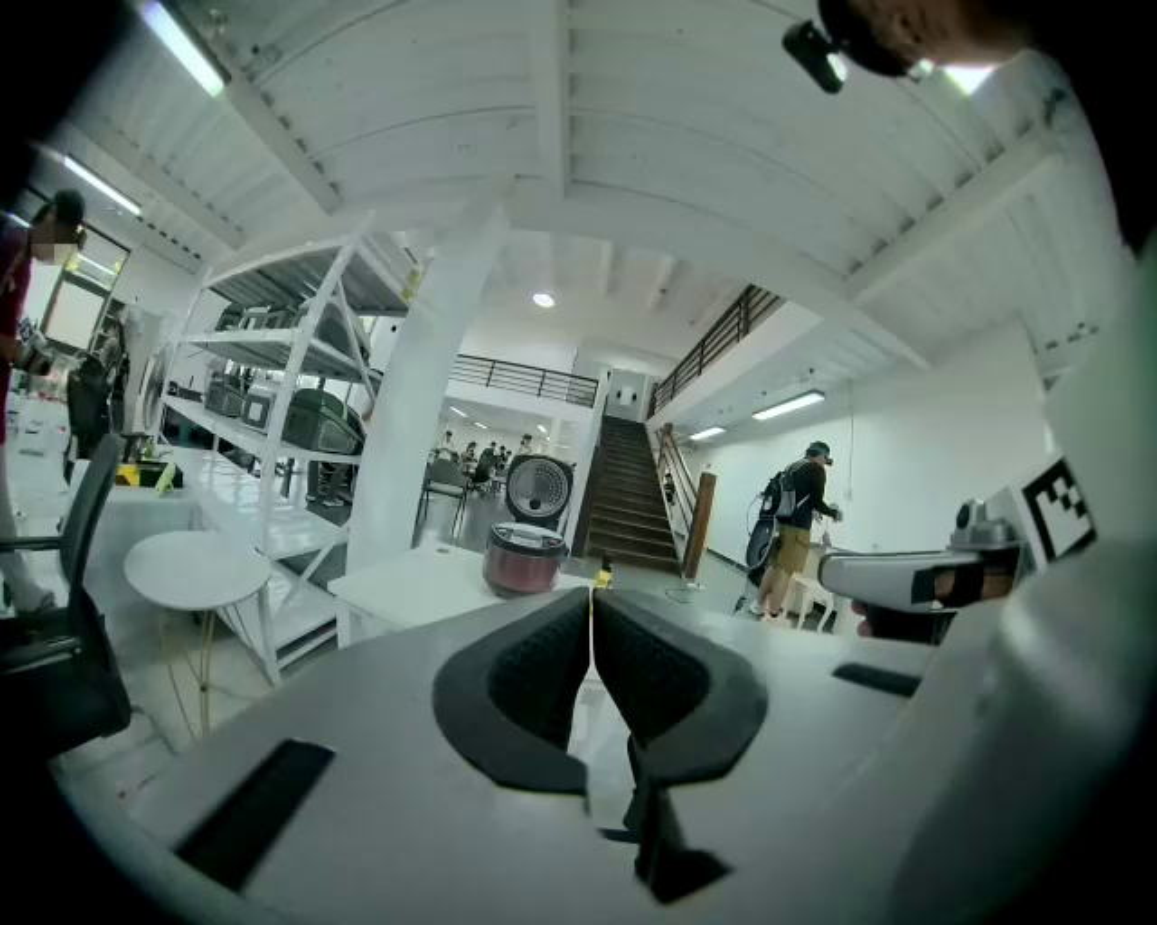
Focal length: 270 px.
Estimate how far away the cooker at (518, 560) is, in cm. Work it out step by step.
Physical size ≈ 22.3 cm
Endpoints: (484, 556), (560, 565)
Size in pixels = √((560 - 484)² + (565 - 556)²) = 77 px
Distance = focal length · physical size / size in pixels = 270 · 22.3 / 77 = 78.2 cm
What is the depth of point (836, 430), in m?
2.445
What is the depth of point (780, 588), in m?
1.921
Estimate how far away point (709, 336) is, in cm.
399.6
